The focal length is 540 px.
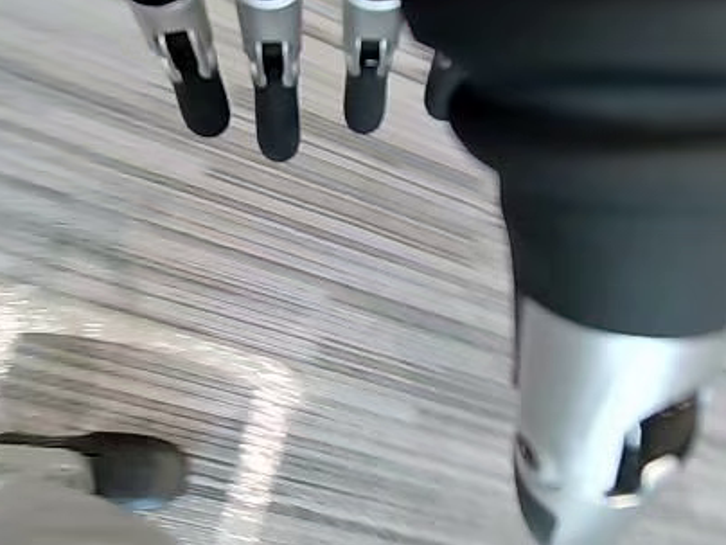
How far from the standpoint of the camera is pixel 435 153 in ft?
2.36

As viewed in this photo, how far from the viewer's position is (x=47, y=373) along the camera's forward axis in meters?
0.52

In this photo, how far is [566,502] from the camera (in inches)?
3.15

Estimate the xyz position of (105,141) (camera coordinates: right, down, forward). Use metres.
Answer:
(-0.281, -0.144, 0.577)

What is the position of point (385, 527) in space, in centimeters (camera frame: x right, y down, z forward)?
(2.4, 27.3, 60.3)

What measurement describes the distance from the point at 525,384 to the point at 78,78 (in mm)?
648

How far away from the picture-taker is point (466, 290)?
2.272 ft

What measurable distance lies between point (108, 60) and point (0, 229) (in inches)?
8.70

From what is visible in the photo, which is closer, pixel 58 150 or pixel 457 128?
pixel 457 128

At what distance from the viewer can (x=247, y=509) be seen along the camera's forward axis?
0.56 m

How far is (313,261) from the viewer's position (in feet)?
2.07

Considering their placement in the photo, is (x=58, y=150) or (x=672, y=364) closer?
(x=672, y=364)

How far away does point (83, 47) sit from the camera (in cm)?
58.8

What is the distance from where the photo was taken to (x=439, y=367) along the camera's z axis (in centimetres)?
65.9

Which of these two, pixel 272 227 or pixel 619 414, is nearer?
pixel 619 414

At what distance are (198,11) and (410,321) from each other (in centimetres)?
55.7

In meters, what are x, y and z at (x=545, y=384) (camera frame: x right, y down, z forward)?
(0.023, 0.014, 0.071)

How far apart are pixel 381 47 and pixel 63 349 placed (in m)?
0.50

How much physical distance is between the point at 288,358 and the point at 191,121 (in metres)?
0.46

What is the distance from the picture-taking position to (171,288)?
0.57 m

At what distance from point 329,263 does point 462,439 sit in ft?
0.84
